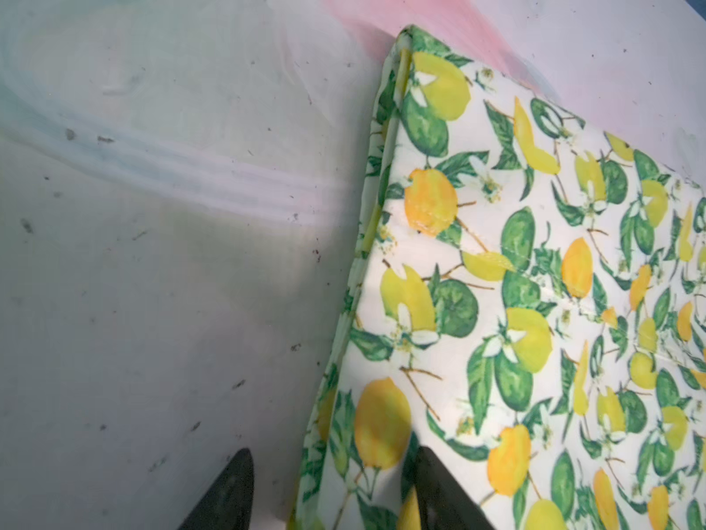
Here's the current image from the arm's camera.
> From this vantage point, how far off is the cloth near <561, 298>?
Roughly 13.8 cm
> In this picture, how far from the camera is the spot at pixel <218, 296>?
Roughly 9.7 cm
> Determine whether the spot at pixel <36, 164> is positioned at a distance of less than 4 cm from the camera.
No
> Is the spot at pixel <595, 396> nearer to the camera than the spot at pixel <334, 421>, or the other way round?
The spot at pixel <334, 421>
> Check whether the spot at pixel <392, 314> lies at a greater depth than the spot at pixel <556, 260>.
No
